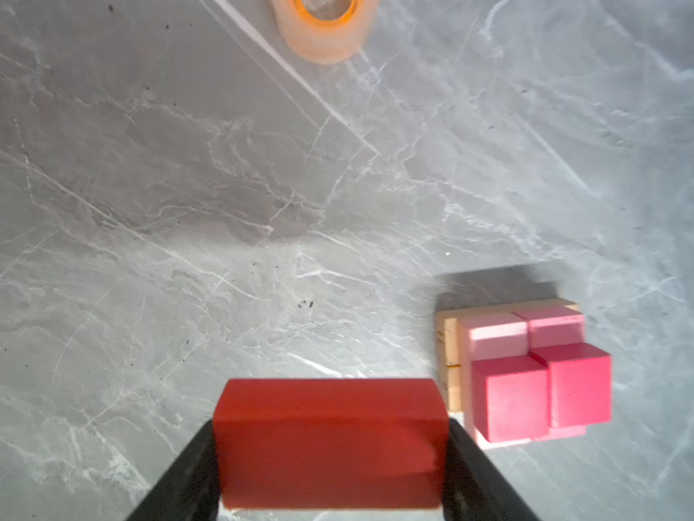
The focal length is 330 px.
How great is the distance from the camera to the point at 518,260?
0.20 meters

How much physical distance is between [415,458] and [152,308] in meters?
0.15

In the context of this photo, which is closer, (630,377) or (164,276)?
(164,276)

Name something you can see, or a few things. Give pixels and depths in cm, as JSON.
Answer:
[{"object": "red brick", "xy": [329, 421], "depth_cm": 8.5}]

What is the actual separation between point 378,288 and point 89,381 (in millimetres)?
166

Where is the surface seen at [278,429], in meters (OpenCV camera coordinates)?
(-0.018, 0.040, 0.085)

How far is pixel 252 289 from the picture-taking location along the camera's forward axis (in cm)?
18.2

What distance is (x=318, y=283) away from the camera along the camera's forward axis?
0.18 metres

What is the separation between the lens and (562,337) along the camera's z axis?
0.564 ft

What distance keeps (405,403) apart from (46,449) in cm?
21.2

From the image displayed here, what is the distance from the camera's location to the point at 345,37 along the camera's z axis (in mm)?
155

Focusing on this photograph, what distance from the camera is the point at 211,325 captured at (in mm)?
182

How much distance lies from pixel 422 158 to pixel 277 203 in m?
0.08

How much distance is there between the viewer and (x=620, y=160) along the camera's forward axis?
19.6 centimetres

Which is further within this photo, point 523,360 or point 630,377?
point 630,377

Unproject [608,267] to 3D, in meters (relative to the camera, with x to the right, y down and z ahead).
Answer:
(0.154, 0.003, 0.204)

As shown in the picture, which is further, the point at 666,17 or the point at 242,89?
the point at 666,17

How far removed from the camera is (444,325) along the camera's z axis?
0.598ft
